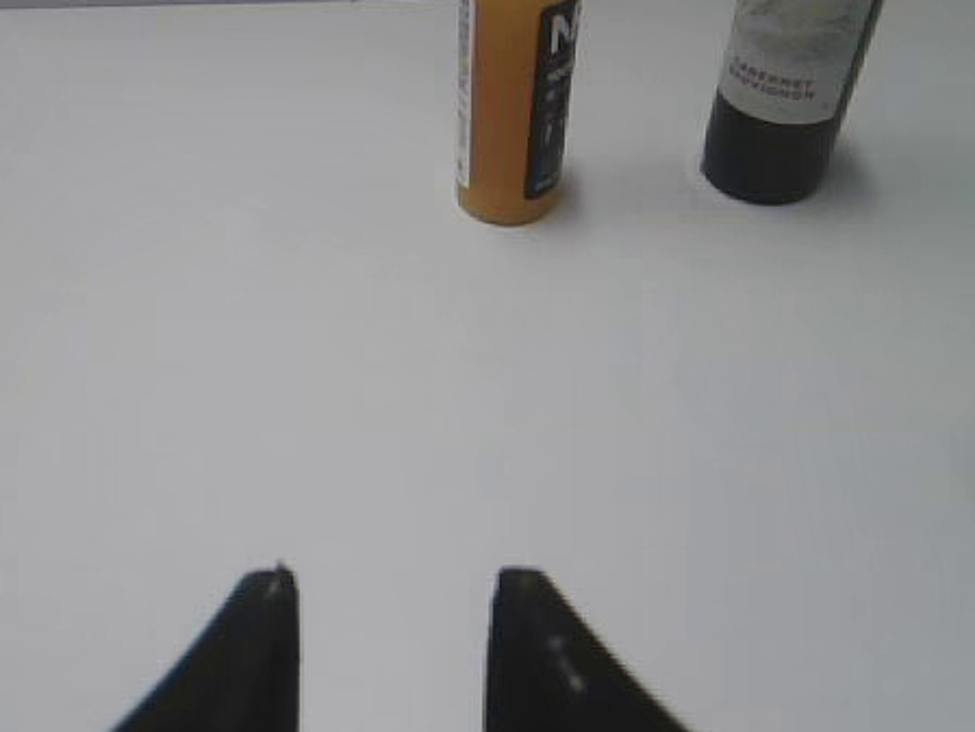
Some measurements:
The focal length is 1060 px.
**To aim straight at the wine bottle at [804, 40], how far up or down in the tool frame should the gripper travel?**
44mm up.

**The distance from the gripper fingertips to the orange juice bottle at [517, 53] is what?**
Roughly 368mm.

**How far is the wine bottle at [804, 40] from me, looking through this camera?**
Roughly 447mm.

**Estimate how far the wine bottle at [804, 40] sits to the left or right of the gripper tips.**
176mm right.

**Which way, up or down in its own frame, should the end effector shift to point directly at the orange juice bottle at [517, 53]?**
Up.

